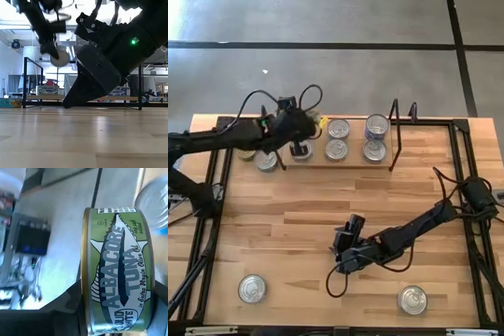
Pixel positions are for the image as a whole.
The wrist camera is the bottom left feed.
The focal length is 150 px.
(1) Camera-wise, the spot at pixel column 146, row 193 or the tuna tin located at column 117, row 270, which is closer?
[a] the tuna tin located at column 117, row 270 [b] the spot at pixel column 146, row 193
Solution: a
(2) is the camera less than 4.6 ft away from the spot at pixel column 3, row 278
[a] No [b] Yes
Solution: a
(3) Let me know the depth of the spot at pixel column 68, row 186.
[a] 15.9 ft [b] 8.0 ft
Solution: b
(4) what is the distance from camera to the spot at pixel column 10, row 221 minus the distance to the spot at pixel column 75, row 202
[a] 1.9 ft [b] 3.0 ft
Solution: a
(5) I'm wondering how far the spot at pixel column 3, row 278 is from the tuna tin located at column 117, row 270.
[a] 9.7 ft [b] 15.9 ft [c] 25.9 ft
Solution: a
